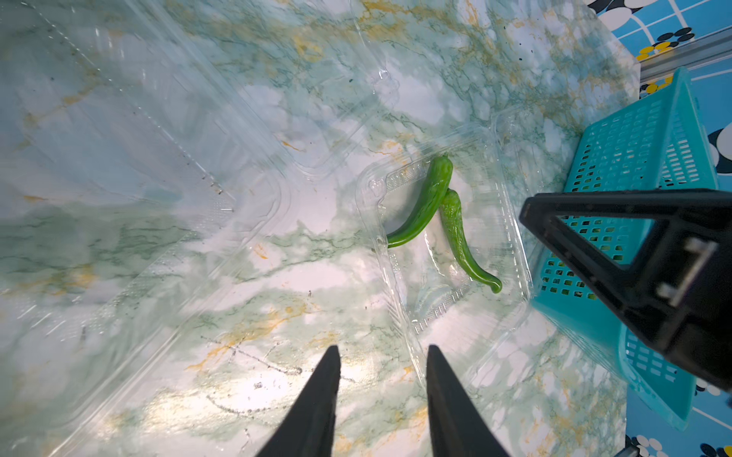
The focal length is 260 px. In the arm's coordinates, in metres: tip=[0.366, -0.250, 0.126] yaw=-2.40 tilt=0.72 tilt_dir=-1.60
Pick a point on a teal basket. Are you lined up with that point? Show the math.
Teal basket: at (633, 158)
Going straight down, the gripper lands at: (300, 291)
Gap right in the image ~ 0.348 m
Gap up in the image ~ 0.114 m
Image right, in the arm's axes = (cos(yaw), sin(yaw)) = (cos(-2.40), sin(-2.40)) = (-0.737, -0.675)
Image up, in the arm's axes = (-sin(yaw), cos(yaw)) = (0.675, -0.737)
Move = gap right * image right + gap up * image up = 0.348 * (-0.737, -0.675) + 0.114 * (0.675, -0.737) = (-0.180, -0.319) m
Goal = tip + move = (0.366, -0.250) + (-0.180, -0.319) = (0.186, -0.569) m
Length of the move = sqrt((-0.180)**2 + (-0.319)**2) = 0.366 m
Lined up (within 0.02 m)? 0.366 >= 0.02, so no
